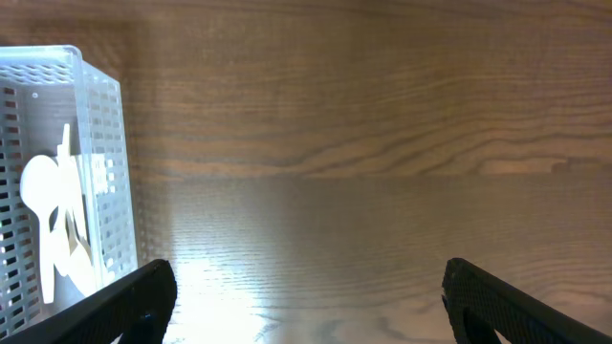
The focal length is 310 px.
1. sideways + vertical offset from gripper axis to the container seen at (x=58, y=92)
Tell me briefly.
That's 0.273 m left and 0.009 m up.
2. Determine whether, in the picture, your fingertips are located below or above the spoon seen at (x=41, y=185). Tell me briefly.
The fingertips appear below the spoon seen at (x=41, y=185) in the picture.
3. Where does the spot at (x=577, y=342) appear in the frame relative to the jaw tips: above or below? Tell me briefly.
In the frame, the spot at (x=577, y=342) is below the jaw tips.
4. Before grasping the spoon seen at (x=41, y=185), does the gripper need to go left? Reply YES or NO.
YES
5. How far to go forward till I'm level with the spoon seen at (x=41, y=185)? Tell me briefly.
0.226 m.
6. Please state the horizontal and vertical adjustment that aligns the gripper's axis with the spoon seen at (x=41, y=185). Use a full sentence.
It's 0.288 m left and 0.084 m down in the gripper's frame.
